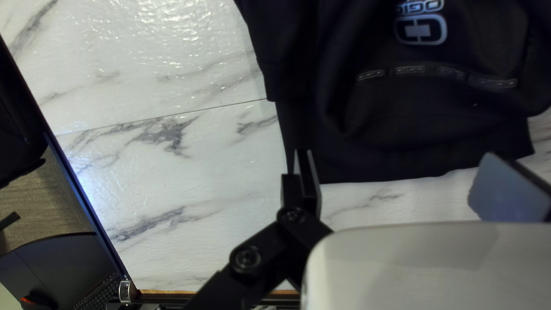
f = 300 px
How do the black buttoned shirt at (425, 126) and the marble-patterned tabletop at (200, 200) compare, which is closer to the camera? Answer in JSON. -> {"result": "black buttoned shirt"}
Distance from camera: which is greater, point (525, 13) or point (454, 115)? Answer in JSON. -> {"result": "point (454, 115)"}
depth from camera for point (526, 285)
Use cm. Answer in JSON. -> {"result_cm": 6.4}
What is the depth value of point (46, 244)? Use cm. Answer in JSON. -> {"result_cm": 79.7}
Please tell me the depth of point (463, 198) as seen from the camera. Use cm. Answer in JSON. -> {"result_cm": 31.6}
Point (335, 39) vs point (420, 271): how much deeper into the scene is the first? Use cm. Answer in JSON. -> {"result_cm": 14.9}
